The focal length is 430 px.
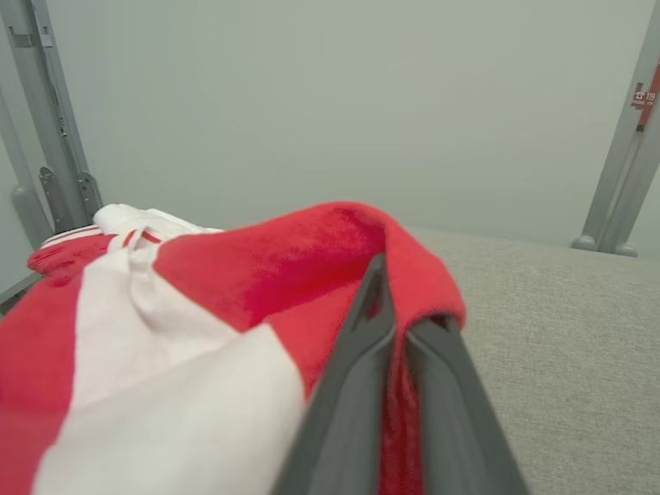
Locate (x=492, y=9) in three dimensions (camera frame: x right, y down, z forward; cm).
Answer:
(23.0, -33.8, 56.4)

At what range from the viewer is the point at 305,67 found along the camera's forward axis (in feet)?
2.237

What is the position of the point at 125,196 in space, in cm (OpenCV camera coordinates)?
(-40.5, -10.3, 90.1)

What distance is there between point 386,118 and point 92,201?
0.644 m

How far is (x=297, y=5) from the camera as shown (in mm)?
640

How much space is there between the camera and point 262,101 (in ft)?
2.398

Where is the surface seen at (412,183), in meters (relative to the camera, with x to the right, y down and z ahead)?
(0.145, -0.112, 0.725)

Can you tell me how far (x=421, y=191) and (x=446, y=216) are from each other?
6.5cm

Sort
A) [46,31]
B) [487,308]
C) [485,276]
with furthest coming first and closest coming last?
[46,31], [485,276], [487,308]

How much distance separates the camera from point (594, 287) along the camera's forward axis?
0.344 m

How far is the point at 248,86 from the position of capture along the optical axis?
0.724m

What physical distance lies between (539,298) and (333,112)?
1.604 ft

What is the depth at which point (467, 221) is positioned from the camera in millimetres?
729

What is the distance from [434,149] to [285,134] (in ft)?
0.855

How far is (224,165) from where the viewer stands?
815 millimetres

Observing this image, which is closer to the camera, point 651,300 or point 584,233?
point 651,300

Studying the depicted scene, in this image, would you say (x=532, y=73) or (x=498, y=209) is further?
(x=498, y=209)

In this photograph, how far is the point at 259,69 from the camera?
70.5 cm

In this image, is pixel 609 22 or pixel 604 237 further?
pixel 604 237

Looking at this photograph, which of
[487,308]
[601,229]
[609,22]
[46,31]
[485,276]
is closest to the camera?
[487,308]

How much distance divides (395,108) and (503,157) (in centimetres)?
19.3

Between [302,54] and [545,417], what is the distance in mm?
622

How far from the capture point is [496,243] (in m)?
0.424
